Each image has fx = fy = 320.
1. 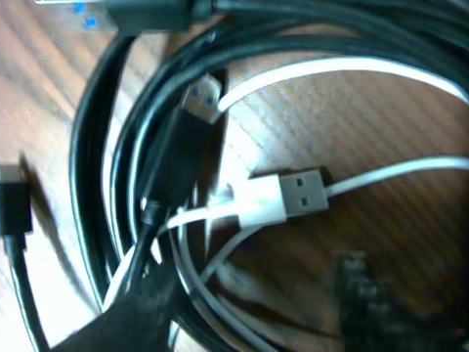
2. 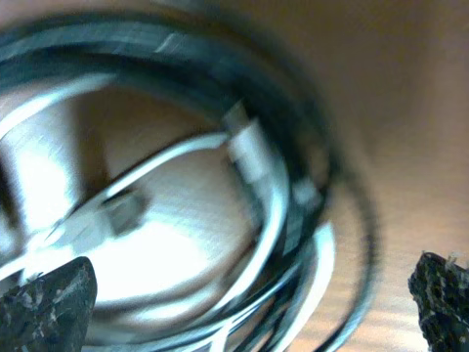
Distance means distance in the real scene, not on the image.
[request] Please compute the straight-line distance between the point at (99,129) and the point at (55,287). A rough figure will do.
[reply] Just about 5 cm.
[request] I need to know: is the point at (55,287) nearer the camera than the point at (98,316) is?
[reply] Yes.
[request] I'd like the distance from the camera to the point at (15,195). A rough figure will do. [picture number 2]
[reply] Roughly 11 cm from the viewpoint.
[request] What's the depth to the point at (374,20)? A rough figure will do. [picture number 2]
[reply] I'd say 11 cm.
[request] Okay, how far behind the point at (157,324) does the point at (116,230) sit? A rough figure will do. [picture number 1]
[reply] It's 2 cm deeper.
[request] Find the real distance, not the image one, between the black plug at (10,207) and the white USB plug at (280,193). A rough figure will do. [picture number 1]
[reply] About 10 cm.
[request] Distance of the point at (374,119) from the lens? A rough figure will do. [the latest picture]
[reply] It's roughly 12 cm from the lens.
